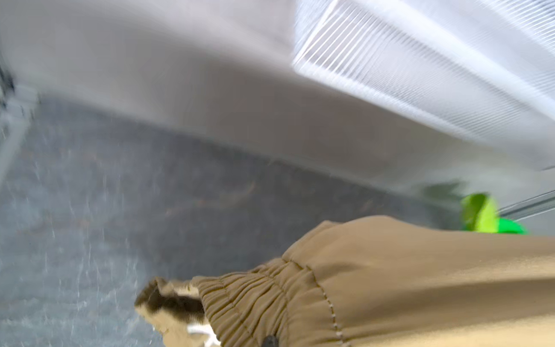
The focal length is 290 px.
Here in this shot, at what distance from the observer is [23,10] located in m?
0.376

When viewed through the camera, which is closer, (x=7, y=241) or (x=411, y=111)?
(x=411, y=111)

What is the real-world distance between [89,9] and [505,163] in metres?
0.808

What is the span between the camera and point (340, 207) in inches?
23.91

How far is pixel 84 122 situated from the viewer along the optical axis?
18.10 inches

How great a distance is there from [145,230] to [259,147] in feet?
0.828

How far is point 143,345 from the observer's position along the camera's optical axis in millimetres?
368

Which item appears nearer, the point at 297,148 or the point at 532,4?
the point at 532,4

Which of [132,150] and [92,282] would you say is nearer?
[92,282]

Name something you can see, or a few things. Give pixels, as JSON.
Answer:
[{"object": "tan shorts", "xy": [455, 303]}]

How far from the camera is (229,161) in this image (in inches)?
21.17

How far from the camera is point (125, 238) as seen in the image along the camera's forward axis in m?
0.413

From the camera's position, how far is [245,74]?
446mm

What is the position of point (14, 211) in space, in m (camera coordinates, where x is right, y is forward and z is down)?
(-0.333, 0.375, 0.047)

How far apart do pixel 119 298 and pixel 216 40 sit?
0.346 metres

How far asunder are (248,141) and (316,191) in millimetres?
169

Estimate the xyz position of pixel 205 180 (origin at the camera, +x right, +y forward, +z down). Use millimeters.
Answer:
(-124, 502, 13)

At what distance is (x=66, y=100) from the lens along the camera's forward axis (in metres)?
0.462
